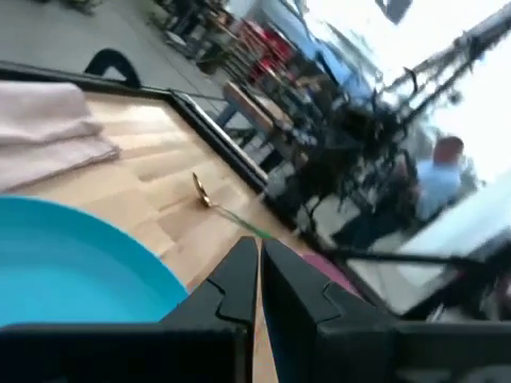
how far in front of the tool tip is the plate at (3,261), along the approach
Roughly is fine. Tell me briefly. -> Looks like 0.12 m.
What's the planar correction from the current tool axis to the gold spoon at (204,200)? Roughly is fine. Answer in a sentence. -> Move the gripper 0.06 m left and 0.14 m down.
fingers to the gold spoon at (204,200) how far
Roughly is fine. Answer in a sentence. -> That's about 0.44 m.
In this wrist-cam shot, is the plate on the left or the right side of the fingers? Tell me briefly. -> Left, no doubt.
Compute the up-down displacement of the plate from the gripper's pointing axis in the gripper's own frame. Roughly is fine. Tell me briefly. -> Just 0.07 m down.
